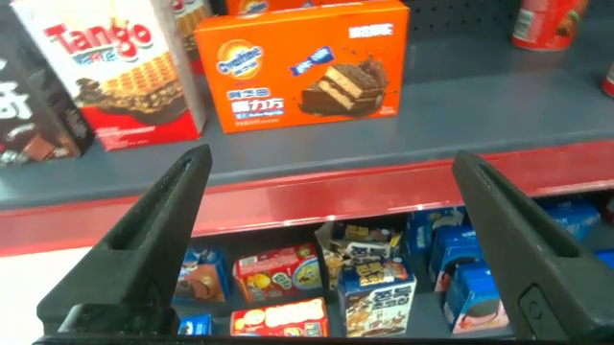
1. Work out how much farther pixel (x=472, y=146) lies from the camera than pixel (x=568, y=271) does.
1. 199 mm
2. 601 mm
3. 114 mm
4. 346 mm
1
2. Work out how much farther pixel (x=3, y=172) lies from the camera than pixel (x=566, y=240) does.
1. 2067 mm
2. 991 mm
3. 476 mm
4. 228 mm
4
3. Let me know the depth of pixel (x=158, y=54).
1. 130 mm
2. 259 mm
3. 1020 mm
4. 513 mm
2
4. Find the depth of pixel (x=196, y=123).
1. 531 mm
2. 917 mm
3. 307 mm
4. 178 mm
3
5. Estimate how far pixel (x=568, y=271) lies from pixel (x=312, y=164) in the physical scene.
1. 488 mm
2. 206 mm
3. 317 mm
2
6. Estimate the camera's range to pixel (x=312, y=164).
1. 405 mm
2. 268 mm
3. 117 mm
4. 178 mm
2
